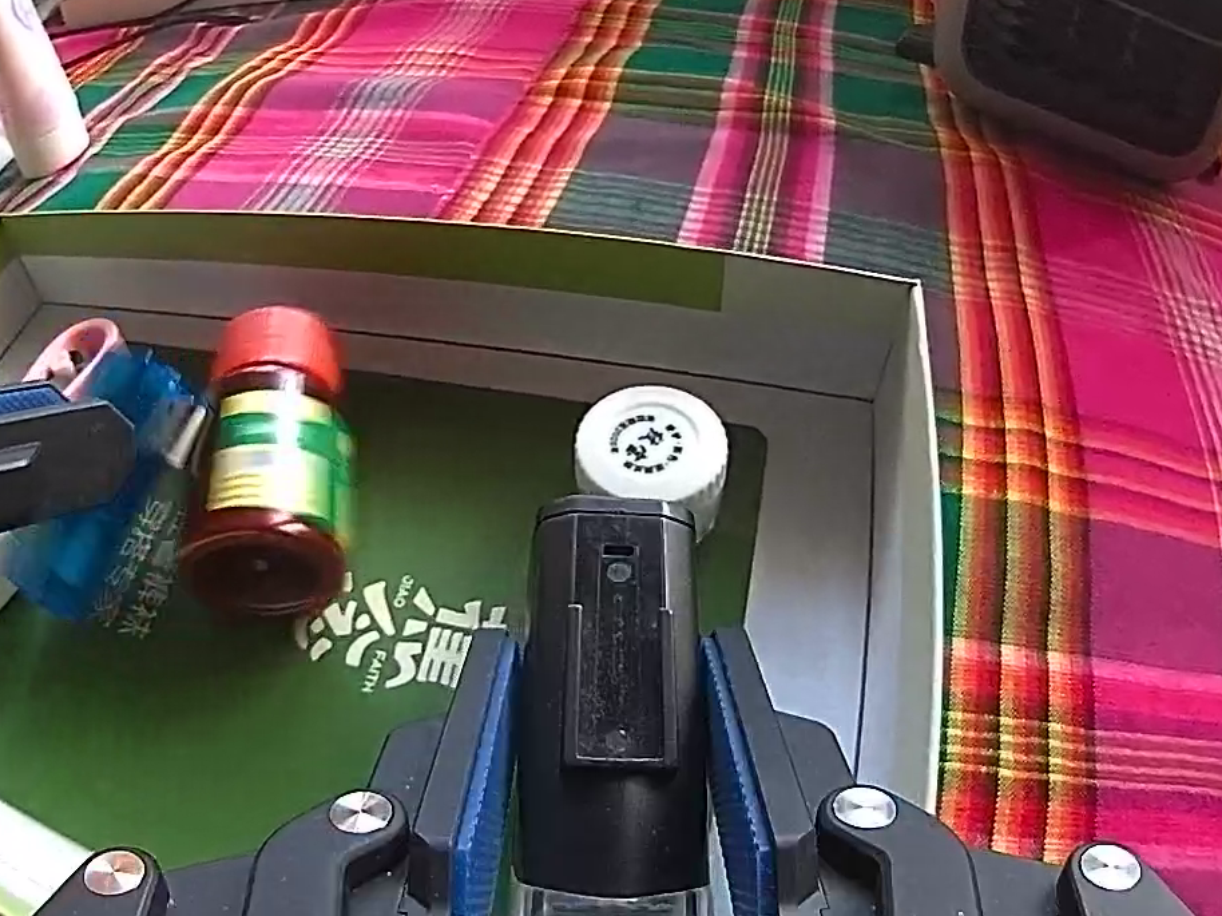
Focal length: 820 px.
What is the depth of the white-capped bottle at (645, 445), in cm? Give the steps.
Actual size: about 2.7 cm
Edge pixels: (582, 421), (726, 477)
Size in the image = sqrt((726 - 582)^2 + (477 - 421)^2) = 155 px
Depth = focal length * actual size / size in the image = 820 * 2.7 / 155 = 14.3 cm
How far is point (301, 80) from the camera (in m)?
0.281
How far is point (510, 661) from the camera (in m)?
0.111
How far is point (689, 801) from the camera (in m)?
0.100
